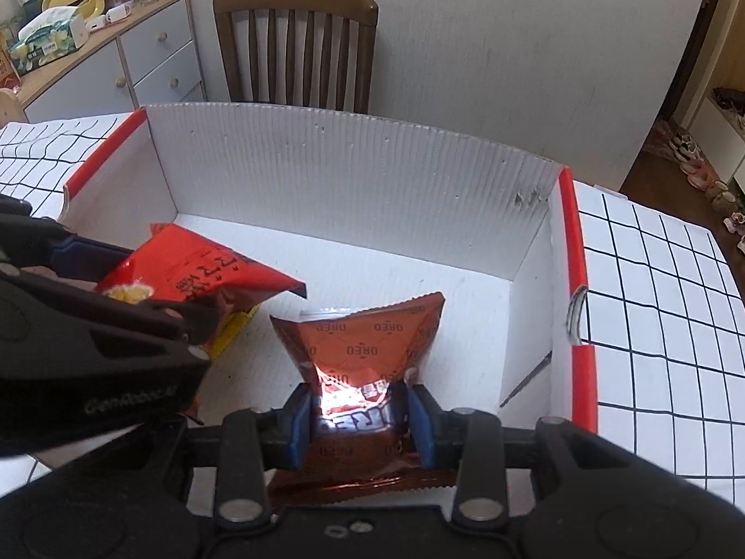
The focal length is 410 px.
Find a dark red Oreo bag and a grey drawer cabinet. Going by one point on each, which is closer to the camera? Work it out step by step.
Dark red Oreo bag: pixel (366, 347), depth ≈ 14.0 cm
Grey drawer cabinet: pixel (153, 56), depth ≈ 73.6 cm
Depths: 14.0 < 73.6
Closer: dark red Oreo bag
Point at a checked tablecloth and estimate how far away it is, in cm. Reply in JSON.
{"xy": [673, 308], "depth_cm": 27.6}
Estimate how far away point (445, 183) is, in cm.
23.1
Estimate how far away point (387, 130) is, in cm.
21.4
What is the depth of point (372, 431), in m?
0.123
